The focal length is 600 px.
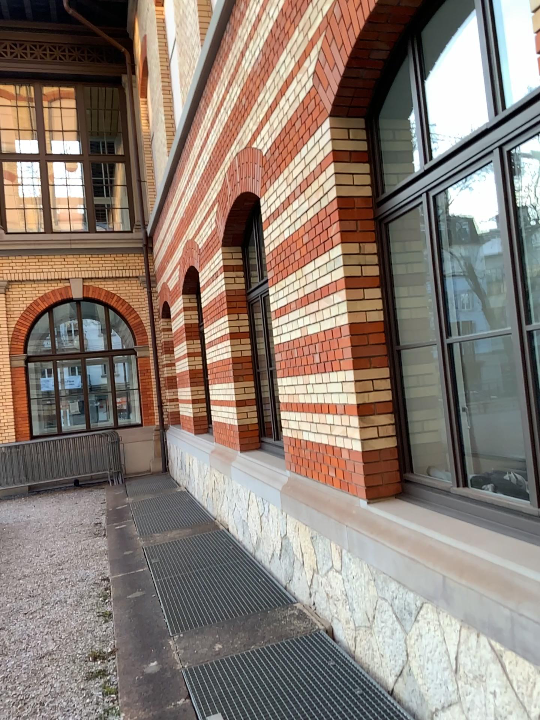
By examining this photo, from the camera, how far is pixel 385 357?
3666 millimetres

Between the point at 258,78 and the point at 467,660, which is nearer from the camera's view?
the point at 467,660

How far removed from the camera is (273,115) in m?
4.53

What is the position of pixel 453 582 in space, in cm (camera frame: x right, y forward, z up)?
(78, 254, -98)

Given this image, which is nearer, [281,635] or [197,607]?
[281,635]

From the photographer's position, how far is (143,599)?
15.9 feet

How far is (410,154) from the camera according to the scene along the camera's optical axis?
141 inches

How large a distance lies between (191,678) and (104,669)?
2.15 feet

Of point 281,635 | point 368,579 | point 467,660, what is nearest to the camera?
point 467,660

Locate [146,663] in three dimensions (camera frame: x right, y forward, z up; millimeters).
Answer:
(-768, 3736, -1955)

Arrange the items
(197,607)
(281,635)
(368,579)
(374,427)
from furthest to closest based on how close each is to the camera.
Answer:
1. (197,607)
2. (281,635)
3. (374,427)
4. (368,579)

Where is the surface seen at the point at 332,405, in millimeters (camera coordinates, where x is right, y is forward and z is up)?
(413, 3896, -346)

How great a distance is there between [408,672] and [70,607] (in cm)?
300

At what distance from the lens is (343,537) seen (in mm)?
3676

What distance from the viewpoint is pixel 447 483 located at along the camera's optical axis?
3180 millimetres

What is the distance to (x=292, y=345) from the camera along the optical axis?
456cm

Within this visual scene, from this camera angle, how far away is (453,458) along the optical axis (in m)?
3.11

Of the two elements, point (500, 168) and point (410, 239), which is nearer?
point (500, 168)

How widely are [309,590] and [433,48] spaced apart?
3.55 meters

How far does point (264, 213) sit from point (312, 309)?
1194 millimetres

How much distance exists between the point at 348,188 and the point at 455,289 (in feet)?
3.40

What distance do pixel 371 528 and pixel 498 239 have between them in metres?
1.71

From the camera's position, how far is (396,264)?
380 centimetres
